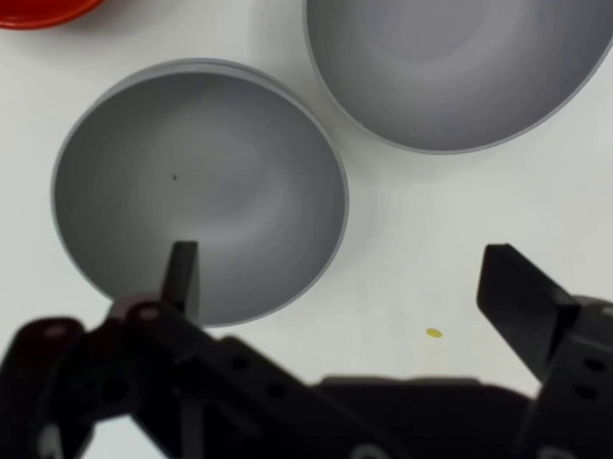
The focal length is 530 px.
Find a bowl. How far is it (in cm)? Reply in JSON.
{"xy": [198, 162], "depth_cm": 35.8}
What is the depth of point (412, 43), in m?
0.347
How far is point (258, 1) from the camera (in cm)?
33.8
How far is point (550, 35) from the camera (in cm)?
32.4
